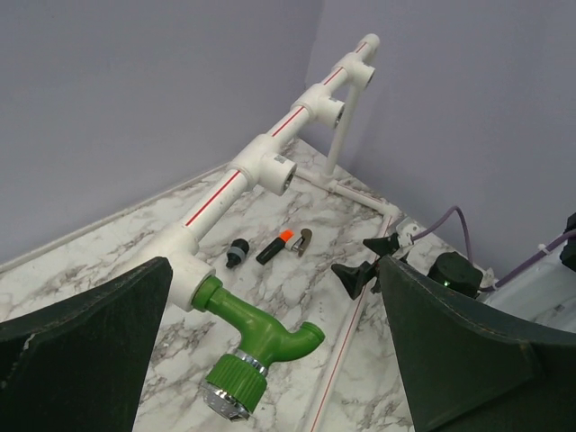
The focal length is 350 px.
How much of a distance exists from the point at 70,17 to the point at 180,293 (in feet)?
1.525

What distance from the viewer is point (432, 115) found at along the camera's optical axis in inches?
30.83

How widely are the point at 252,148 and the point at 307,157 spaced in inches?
26.26

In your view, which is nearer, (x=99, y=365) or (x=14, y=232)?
(x=99, y=365)

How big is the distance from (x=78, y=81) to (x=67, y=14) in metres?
0.095

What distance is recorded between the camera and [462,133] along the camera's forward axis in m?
0.758

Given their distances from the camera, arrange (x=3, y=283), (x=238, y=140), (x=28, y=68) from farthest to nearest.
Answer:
1. (x=238, y=140)
2. (x=3, y=283)
3. (x=28, y=68)

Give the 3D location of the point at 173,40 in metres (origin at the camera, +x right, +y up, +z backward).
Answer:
(-0.208, 0.316, -0.617)

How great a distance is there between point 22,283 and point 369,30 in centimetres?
87.3

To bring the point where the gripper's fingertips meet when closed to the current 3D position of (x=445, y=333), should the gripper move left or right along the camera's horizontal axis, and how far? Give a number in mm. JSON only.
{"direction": "right", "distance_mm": 45}

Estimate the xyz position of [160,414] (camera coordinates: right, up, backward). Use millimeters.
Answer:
(-199, -296, -532)

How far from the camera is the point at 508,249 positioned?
80.8 cm

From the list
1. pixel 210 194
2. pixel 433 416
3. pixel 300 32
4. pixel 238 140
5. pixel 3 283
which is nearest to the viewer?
pixel 433 416

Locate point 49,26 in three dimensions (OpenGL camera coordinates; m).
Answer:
(-0.329, 0.264, -0.475)

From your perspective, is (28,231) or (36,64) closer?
(36,64)

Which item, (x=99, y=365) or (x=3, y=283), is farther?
(x=3, y=283)

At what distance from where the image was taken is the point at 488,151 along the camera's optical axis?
73.9 centimetres

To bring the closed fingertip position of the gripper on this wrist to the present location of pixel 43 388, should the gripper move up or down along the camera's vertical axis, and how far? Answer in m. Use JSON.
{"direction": "down", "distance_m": 0.017}

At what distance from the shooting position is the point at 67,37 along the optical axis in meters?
0.498

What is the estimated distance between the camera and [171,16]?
58.7 cm

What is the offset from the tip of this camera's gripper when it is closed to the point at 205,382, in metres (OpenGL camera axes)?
(-0.050, -0.088, -0.083)

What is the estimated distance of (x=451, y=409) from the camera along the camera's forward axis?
0.273 feet

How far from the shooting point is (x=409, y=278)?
0.114 metres

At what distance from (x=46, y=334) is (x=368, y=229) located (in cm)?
82.3

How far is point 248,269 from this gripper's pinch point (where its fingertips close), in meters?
0.593

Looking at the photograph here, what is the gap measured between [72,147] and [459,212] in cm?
82.2

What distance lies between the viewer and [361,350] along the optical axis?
0.653 metres
